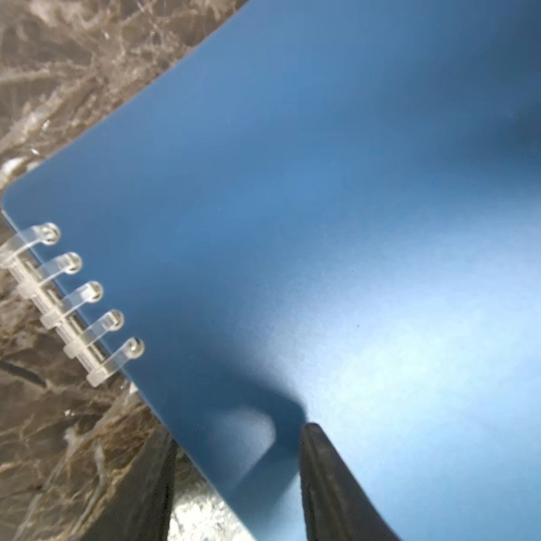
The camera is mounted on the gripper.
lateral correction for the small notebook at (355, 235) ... right: 1.5in
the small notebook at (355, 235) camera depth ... 3.8in
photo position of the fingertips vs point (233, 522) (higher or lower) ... higher
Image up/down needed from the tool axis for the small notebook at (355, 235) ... up
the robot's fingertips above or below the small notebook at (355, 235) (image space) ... below
